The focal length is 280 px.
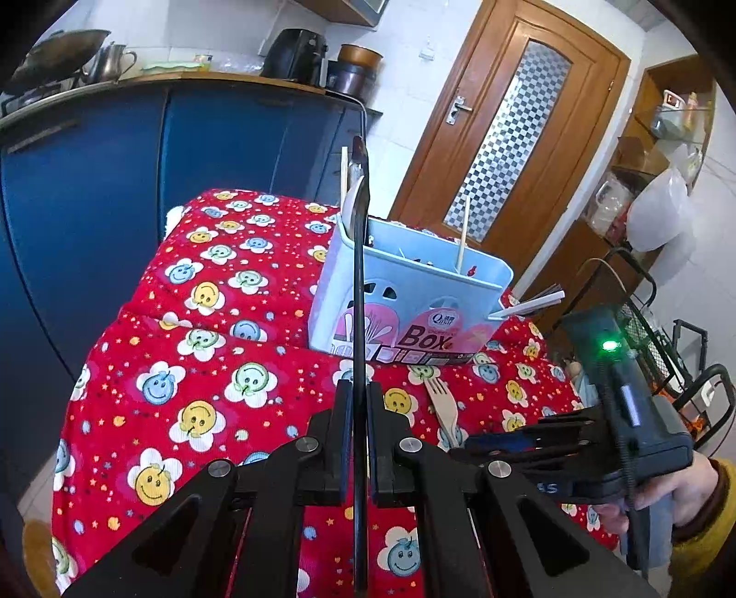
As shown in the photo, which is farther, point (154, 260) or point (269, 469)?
point (154, 260)

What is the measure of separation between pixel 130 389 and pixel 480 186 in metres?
1.607

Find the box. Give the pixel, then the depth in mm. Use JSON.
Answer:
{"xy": [414, 299], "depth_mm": 218}

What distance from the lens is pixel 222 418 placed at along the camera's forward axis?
0.172 meters

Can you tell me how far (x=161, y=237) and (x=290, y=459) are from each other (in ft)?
2.421

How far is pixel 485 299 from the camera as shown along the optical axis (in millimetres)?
232

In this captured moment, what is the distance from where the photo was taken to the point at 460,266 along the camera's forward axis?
268mm

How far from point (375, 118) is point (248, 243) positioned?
4.621 ft

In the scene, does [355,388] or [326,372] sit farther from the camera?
[326,372]

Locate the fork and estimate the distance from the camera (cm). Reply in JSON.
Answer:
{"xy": [444, 409], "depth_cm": 23.4}

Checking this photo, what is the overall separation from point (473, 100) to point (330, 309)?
1509 mm

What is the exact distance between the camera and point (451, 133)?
121.6 centimetres

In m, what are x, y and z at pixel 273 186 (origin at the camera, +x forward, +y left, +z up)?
(0.926, 0.320, 0.467)

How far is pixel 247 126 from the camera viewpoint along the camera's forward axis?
2.012 feet

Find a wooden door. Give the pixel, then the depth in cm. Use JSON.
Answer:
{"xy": [505, 137], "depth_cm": 112.1}

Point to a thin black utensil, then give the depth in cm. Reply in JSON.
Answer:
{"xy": [358, 276], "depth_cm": 15.0}

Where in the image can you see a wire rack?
[644,322]

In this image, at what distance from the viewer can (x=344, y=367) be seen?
243mm

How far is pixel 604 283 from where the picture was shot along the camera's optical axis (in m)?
0.485

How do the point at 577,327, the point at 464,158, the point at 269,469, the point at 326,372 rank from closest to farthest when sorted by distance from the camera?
the point at 269,469 → the point at 577,327 → the point at 326,372 → the point at 464,158

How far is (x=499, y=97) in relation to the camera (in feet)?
3.295

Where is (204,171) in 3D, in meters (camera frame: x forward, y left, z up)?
(0.584, 0.406, 0.370)
